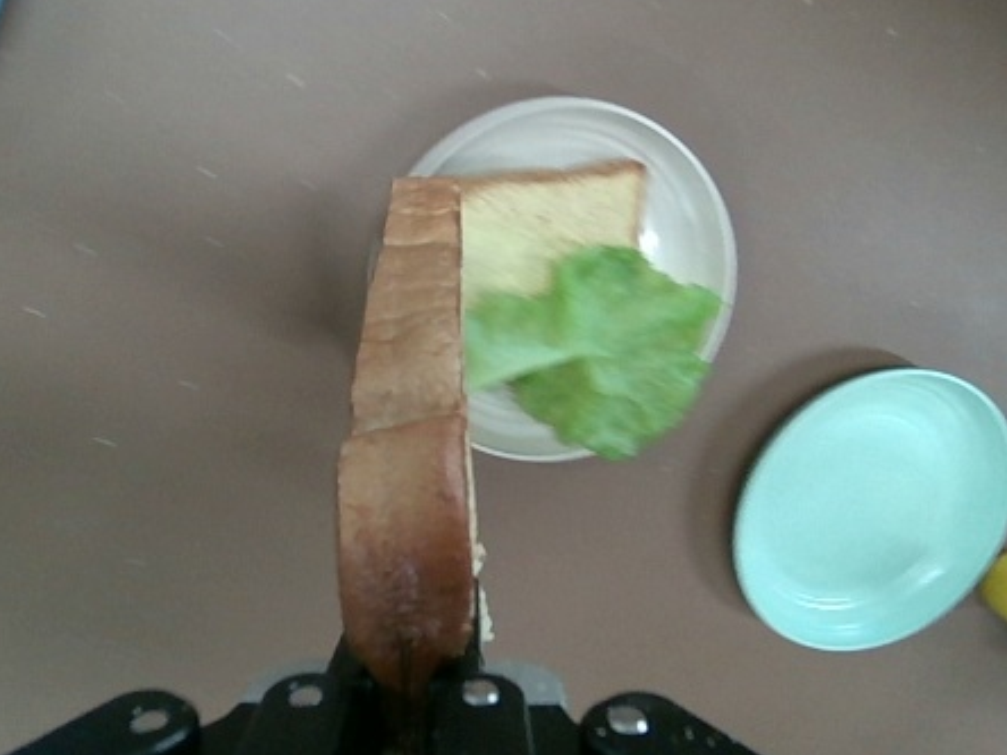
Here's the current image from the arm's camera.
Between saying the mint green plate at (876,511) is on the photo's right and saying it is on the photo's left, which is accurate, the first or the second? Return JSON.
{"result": "the first"}

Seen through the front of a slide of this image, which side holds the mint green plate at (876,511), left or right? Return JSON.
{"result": "right"}

